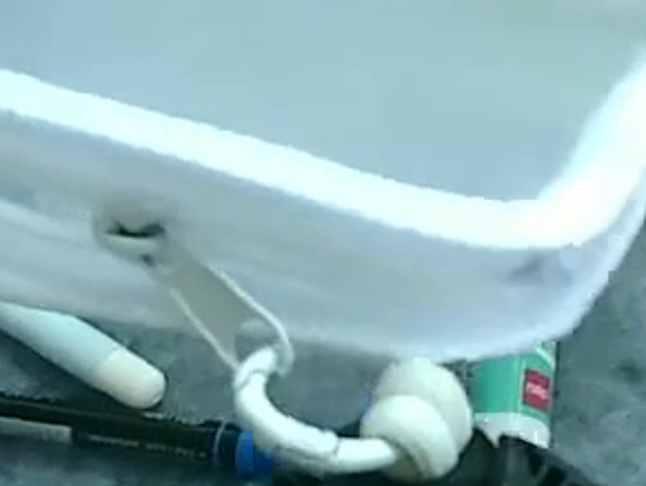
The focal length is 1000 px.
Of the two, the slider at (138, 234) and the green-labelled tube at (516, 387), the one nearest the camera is the slider.
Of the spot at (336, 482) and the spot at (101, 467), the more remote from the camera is the spot at (101, 467).
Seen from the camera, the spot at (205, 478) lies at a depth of 250 millimetres.
